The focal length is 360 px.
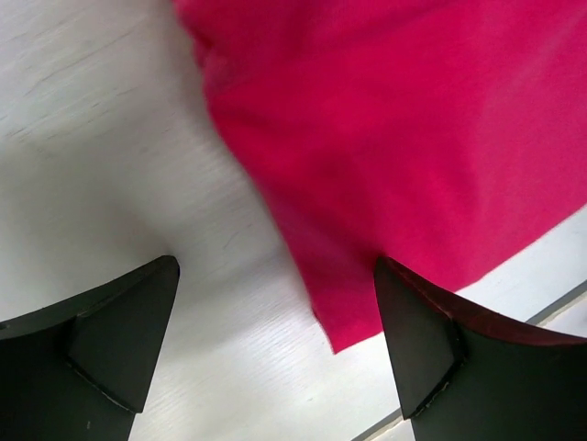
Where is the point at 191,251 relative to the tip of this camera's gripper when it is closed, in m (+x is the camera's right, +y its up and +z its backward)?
(-0.034, 0.005, -0.001)

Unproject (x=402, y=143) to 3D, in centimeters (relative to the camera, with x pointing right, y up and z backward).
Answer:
(4.6, 3.2, -14.4)

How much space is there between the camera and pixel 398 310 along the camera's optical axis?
11.8 centimetres

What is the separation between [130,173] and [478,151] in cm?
14.2

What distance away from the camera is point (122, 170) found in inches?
4.71

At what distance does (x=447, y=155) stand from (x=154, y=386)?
184 millimetres

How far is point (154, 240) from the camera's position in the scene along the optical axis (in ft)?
0.46

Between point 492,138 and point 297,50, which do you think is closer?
point 297,50

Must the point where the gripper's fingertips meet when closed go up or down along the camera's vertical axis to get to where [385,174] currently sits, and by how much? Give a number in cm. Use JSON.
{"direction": "up", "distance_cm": 3.7}

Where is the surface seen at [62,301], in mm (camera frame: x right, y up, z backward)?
(-60, -21, -95)

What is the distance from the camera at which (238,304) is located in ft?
0.59

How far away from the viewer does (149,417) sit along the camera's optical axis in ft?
0.67

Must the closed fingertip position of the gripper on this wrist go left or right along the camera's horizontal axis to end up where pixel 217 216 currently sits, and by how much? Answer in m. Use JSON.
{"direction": "left", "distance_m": 0.022}

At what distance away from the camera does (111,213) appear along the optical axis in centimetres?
12.7

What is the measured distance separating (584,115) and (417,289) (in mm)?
149

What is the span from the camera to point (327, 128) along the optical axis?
13.0 cm

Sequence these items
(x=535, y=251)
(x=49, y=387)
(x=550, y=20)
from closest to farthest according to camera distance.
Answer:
(x=49, y=387)
(x=550, y=20)
(x=535, y=251)

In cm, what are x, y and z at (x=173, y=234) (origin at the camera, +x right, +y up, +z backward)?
(-4.4, -0.4, -14.2)

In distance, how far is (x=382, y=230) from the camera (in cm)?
16.4

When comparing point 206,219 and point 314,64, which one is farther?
point 206,219

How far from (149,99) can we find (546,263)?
1.125 feet

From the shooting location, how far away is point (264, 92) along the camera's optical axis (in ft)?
0.38

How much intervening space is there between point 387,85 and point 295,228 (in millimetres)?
66

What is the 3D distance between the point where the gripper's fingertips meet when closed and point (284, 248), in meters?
0.02

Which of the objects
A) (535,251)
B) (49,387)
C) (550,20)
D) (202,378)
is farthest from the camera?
(535,251)

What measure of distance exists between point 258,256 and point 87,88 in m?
0.10

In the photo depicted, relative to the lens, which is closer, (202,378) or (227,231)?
(227,231)
